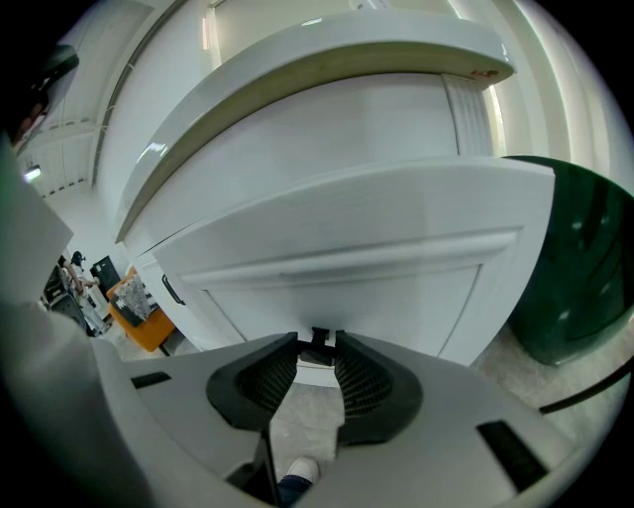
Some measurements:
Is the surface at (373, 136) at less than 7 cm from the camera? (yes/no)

no

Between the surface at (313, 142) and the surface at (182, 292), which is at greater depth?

surface at (182, 292)

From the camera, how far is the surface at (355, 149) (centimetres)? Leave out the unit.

11.9

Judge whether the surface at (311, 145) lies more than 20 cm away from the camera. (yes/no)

no

